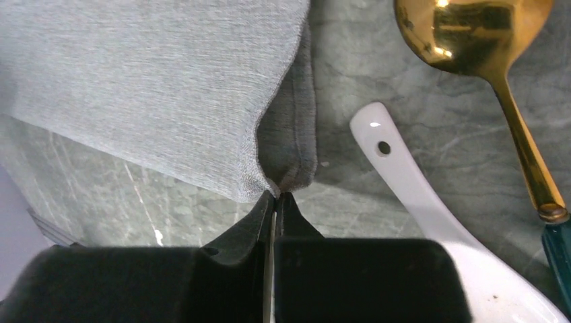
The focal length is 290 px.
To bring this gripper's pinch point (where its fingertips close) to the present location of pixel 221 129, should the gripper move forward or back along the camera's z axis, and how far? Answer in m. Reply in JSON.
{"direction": "forward", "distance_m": 0.024}

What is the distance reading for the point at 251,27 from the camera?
0.439ft

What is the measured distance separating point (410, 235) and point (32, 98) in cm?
37.6

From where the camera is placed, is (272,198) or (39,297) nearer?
(39,297)

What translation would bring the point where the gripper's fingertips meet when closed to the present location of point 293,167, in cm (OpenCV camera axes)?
(0.7, -1.5, 0.5)

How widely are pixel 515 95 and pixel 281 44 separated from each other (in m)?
0.090

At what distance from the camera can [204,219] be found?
24.3 cm

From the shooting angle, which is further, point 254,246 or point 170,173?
point 170,173

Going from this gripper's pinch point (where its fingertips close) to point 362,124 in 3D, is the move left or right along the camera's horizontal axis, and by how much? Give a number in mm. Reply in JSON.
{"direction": "right", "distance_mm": 36}

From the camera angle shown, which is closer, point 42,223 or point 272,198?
point 272,198

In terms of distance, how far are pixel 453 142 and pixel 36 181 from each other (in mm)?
627

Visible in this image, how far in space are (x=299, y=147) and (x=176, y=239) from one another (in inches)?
8.13

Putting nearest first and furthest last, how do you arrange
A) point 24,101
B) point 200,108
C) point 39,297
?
point 39,297, point 200,108, point 24,101

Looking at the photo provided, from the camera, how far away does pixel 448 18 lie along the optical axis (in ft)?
0.283

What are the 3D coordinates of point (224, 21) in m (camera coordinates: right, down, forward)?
(-0.032, -0.067, 0.140)

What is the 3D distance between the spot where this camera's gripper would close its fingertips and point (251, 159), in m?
0.026

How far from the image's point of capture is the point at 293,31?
0.403 feet

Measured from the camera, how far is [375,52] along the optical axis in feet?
0.367

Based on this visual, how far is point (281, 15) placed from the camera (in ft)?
0.405

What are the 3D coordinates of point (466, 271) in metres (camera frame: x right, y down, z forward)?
(0.074, 0.047, 0.121)

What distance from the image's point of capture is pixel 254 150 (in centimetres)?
15.5

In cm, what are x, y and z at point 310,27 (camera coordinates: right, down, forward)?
(0.8, -5.5, 12.1)

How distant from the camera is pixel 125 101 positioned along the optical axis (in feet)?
0.710

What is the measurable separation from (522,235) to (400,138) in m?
0.062

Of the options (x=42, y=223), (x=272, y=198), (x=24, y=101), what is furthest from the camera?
(x=42, y=223)

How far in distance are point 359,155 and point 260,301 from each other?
9.0 cm

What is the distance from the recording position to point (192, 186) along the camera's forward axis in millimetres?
229
